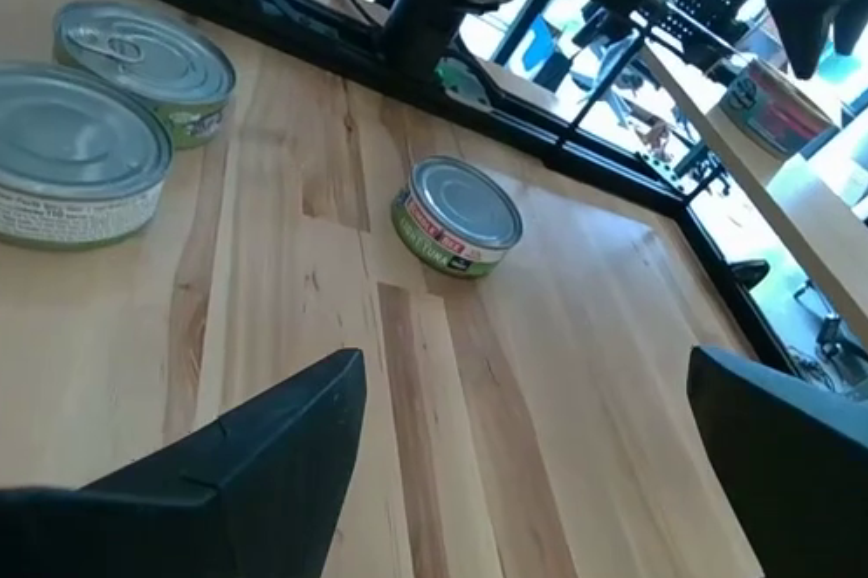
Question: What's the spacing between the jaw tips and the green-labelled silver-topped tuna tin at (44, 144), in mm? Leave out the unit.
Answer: 238

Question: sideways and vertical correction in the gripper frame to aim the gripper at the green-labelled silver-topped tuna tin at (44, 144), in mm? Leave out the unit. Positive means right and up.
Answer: (-191, 24)

